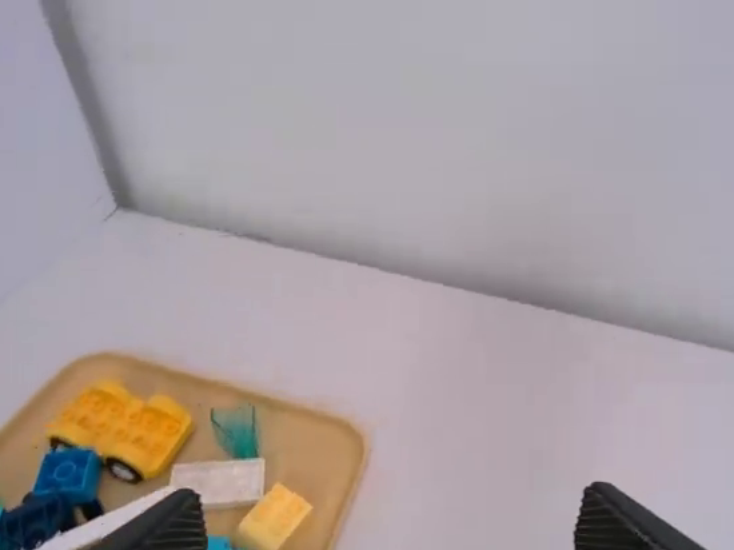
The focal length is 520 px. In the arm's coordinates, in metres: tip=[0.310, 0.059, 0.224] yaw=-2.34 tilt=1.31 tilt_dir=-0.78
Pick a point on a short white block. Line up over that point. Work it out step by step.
Short white block: at (220, 482)
Where the gripper would land: below the picture
Gap right in the picture ≈ -0.109 m
Gap up in the picture ≈ 0.152 m
Picture right, in the arm's axes = (cos(yaw), sin(yaw)) = (cos(-2.34), sin(-2.34)) = (-0.696, -0.718)
Picture up, in the arm's axes = (-sin(yaw), cos(yaw)) = (0.718, -0.696)
Move = gap right × picture right + gap up × picture up = -0.109 × (-0.696, -0.718) + 0.152 × (0.718, -0.696) = (0.185, -0.028) m
New position = tip + move = (0.310, 0.059) + (0.185, -0.028) = (0.495, 0.031) m
Distance to move = √(0.185² + (-0.028)²) = 0.187 m
Lined up before the move (within 0.02 m)? 0.187 ≥ 0.02, so no
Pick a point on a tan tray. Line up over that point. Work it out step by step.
Tan tray: at (336, 455)
Where the gripper would land: below the picture
Gap right in the picture ≈ -0.030 m
Gap up in the picture ≈ 0.186 m
Picture right, in the arm's axes = (cos(yaw), sin(yaw)) = (cos(-2.34), sin(-2.34)) = (-0.696, -0.718)
Picture up, in the arm's axes = (-sin(yaw), cos(yaw)) = (0.718, -0.696)
Move = gap right × picture right + gap up × picture up = -0.030 × (-0.696, -0.718) + 0.186 × (0.718, -0.696) = (0.154, -0.108) m
New position = tip + move = (0.310, 0.059) + (0.154, -0.108) = (0.464, -0.049) m
Distance to move = √(0.154² + (-0.108)²) = 0.188 m
Lined up before the move (within 0.02 m)? 0.188 ≥ 0.02, so no
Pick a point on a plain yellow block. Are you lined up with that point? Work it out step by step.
Plain yellow block: at (274, 522)
Where the gripper would land: below the picture
Gap right in the picture ≈ -0.065 m
Gap up in the picture ≈ 0.121 m
Picture right, in the arm's axes = (cos(yaw), sin(yaw)) = (cos(-2.34), sin(-2.34)) = (-0.696, -0.718)
Picture up, in the arm's axes = (-sin(yaw), cos(yaw)) = (0.718, -0.696)
Move = gap right × picture right + gap up × picture up = -0.065 × (-0.696, -0.718) + 0.121 × (0.718, -0.696) = (0.132, -0.038) m
New position = tip + move = (0.310, 0.059) + (0.132, -0.038) = (0.442, 0.021) m
Distance to move = √(0.132² + (-0.038)²) = 0.137 m
Lined up (within 0.02 m)? 0.137 ≥ 0.02, so no
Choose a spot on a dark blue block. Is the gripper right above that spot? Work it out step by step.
Dark blue block: at (67, 473)
Where the gripper would land: below the picture
Gap right in the picture ≈ -0.210 m
Gap up in the picture ≈ 0.149 m
Picture right, in the arm's axes = (cos(yaw), sin(yaw)) = (cos(-2.34), sin(-2.34)) = (-0.696, -0.718)
Picture up, in the arm's axes = (-sin(yaw), cos(yaw)) = (0.718, -0.696)
Move = gap right × picture right + gap up × picture up = -0.210 × (-0.696, -0.718) + 0.149 × (0.718, -0.696) = (0.253, 0.047) m
New position = tip + move = (0.310, 0.059) + (0.253, 0.047) = (0.563, 0.106) m
Distance to move = √(0.253² + 0.047²) = 0.257 m
Lined up (within 0.02 m)? 0.257 ≥ 0.02, so no
